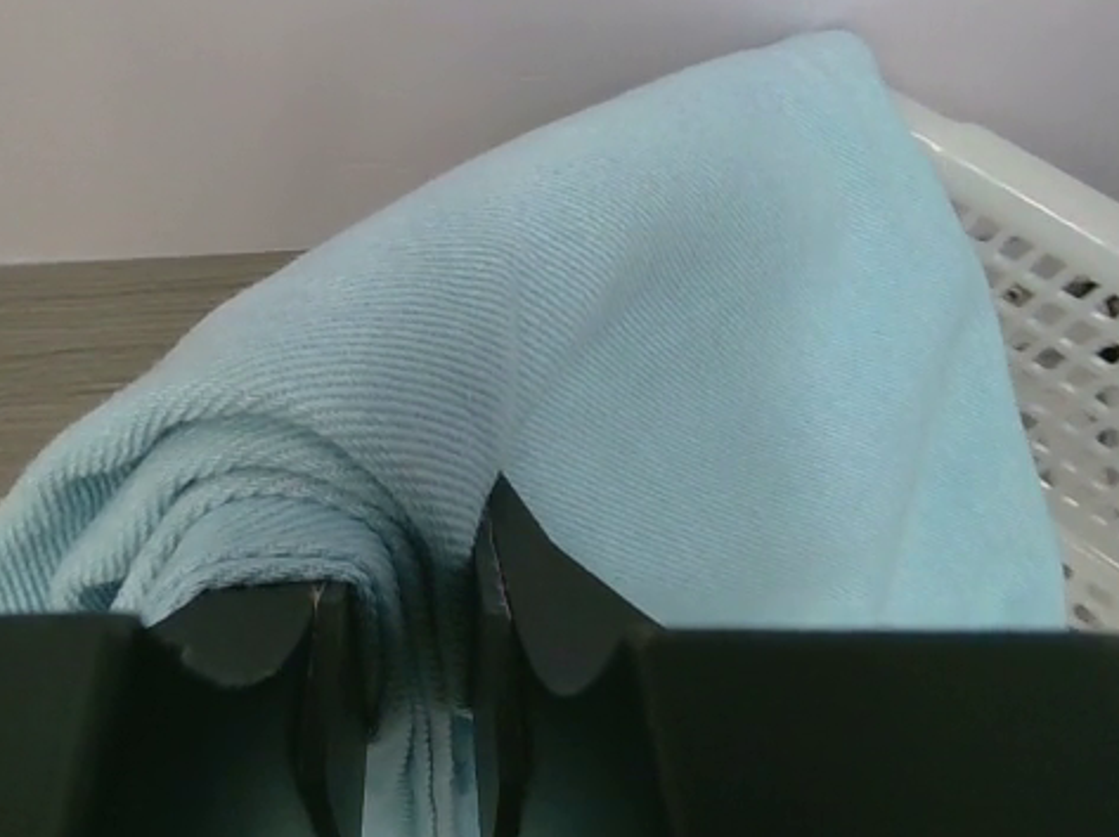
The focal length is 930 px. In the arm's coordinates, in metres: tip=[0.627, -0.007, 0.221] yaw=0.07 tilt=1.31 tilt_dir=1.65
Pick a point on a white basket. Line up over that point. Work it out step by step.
White basket: pixel (1089, 277)
Spot straight below the gripper: (421, 493)
Error right in the picture ≈ 0.202 m
Error up in the picture ≈ 0.105 m
Picture right, in the arm's axes = (cos(yaw), sin(yaw)) = (cos(0.07), sin(0.07)) = (0.998, 0.070)
Picture up, in the arm's axes = (-sin(yaw), cos(yaw)) = (-0.070, 0.998)
Move = error right × picture right + error up × picture up = 0.202 × (0.998, 0.070) + 0.105 × (-0.070, 0.998) = (0.194, 0.119) m
Goal = tip + move = (0.627, -0.007) + (0.194, 0.119) = (0.821, 0.112) m
Length of the move = √(0.194² + 0.119²) = 0.228 m
Lined up before the move (within 0.02 m)? 0.228 ≥ 0.02, so no
